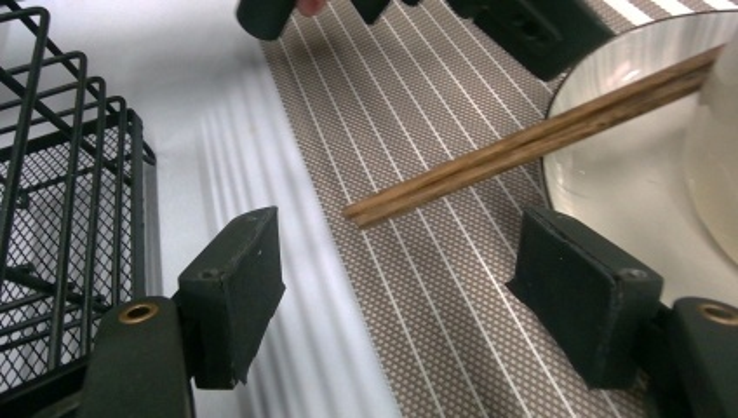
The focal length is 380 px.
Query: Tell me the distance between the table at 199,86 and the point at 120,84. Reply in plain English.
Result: The Euclidean distance from the table at 199,86 to the point at 120,84 measures 5.1 cm.
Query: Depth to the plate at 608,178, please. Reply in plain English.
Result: The distance between the lens and the plate at 608,178 is 15.1 cm.
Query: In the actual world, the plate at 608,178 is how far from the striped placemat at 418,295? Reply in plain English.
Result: Measured point to point, the plate at 608,178 and the striped placemat at 418,295 are 9.0 cm apart.
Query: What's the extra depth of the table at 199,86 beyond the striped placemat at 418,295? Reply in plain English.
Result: The depth of the table at 199,86 minus the depth of the striped placemat at 418,295 comes out to 7.2 cm.
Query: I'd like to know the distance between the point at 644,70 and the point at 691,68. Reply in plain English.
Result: The point at 691,68 lies at a distance from the point at 644,70 of about 3.1 cm.
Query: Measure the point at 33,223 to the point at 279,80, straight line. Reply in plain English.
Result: Between the point at 33,223 and the point at 279,80, the distance is 13.7 cm.
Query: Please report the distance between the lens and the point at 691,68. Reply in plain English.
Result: The depth of the point at 691,68 is 13.7 cm.
